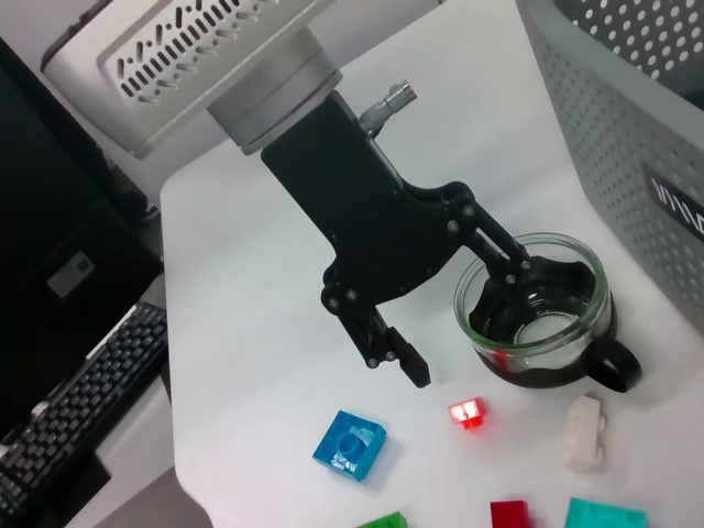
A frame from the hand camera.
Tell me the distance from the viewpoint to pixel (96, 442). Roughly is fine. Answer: 79 cm
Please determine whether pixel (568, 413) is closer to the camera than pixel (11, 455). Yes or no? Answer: yes
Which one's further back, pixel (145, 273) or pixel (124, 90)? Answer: pixel (145, 273)
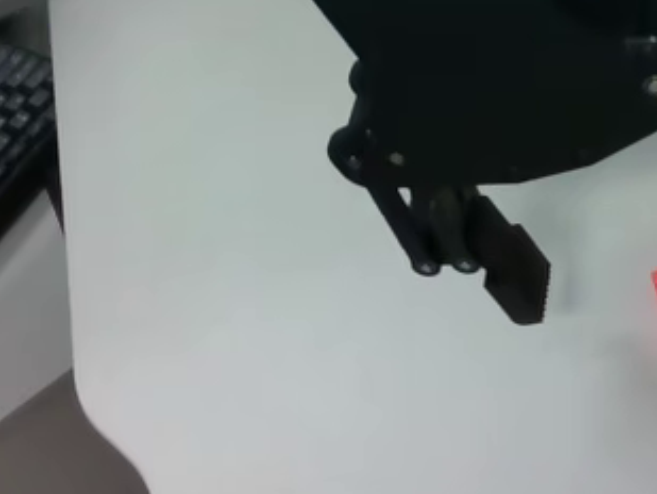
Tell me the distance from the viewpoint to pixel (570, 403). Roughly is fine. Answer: 32 cm
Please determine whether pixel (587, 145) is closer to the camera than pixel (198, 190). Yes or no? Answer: yes
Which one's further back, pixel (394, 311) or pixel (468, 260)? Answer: pixel (394, 311)
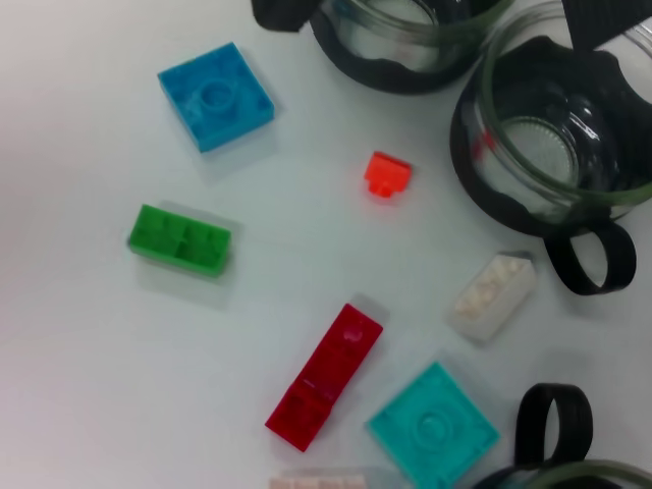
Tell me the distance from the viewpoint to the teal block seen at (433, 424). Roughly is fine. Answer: 20 cm
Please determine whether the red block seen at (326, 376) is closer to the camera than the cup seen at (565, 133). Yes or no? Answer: yes
